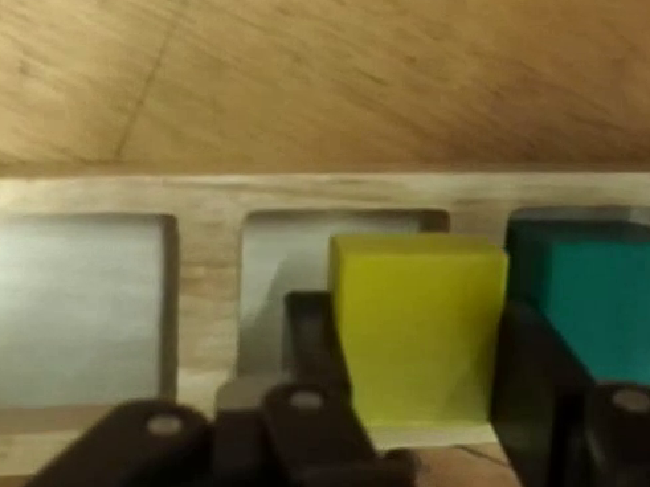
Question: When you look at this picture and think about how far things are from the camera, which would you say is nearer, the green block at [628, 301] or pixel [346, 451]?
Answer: Pixel [346, 451]

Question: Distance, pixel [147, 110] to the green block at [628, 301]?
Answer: Approx. 3.6in

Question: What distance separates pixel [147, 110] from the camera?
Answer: Approx. 6.8in

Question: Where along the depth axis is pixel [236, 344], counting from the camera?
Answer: Approx. 6.9in

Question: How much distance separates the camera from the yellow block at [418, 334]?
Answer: Approx. 6.5in

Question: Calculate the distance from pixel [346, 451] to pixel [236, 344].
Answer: Approx. 2.5in

